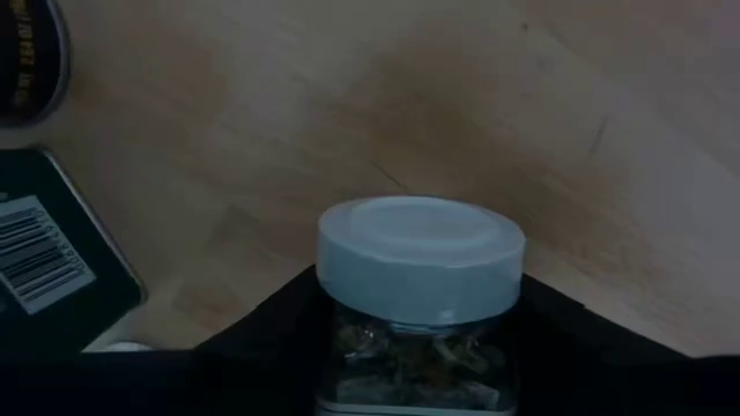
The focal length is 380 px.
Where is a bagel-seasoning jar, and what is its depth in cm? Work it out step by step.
Position in the image: (422, 254)
Endpoints: (337, 305), (512, 305)
Apparent size = 512 − 337 = 175 px
Real size ≈ 3.6 cm
Depth = focal length × real size ÷ apparent size = 380 × 3.6 ÷ 175 = 7.8 cm
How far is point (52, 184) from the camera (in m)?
0.112
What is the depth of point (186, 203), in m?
0.115
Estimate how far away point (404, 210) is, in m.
0.090
